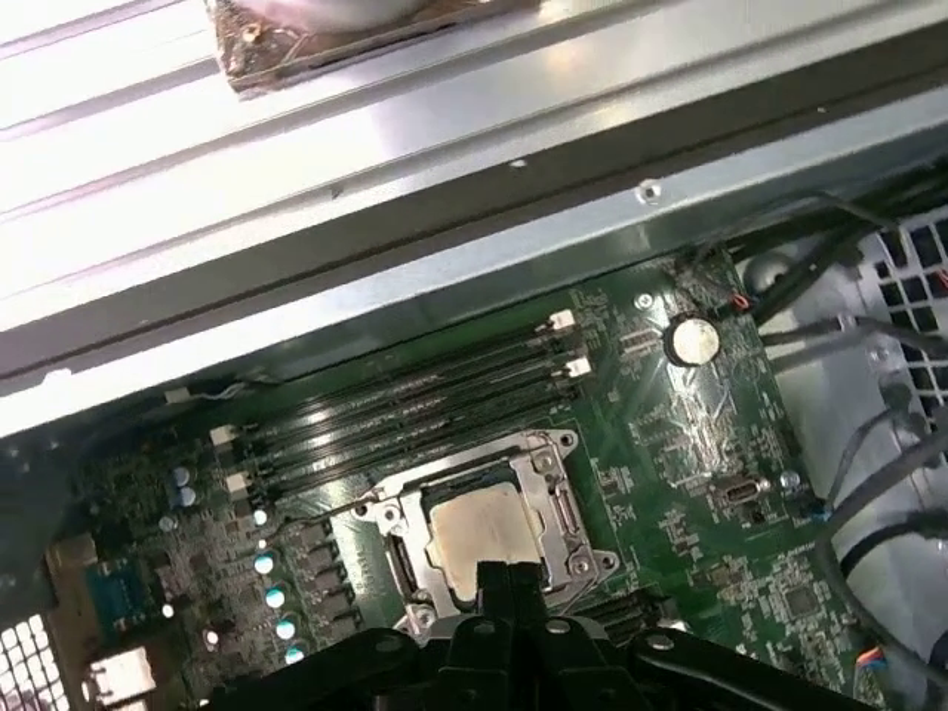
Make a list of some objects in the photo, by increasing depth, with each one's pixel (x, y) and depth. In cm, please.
- black cable: [914, 458], 19.6 cm
- black cable: [929, 344], 24.4 cm
- metal CPU socket bracket: [532, 459], 25.0 cm
- black cable: [917, 191], 25.1 cm
- green motherboard: [233, 526], 25.4 cm
- black cable: [732, 233], 26.0 cm
- black cable: [933, 523], 26.2 cm
- black cable: [840, 242], 26.4 cm
- black cable: [859, 437], 27.0 cm

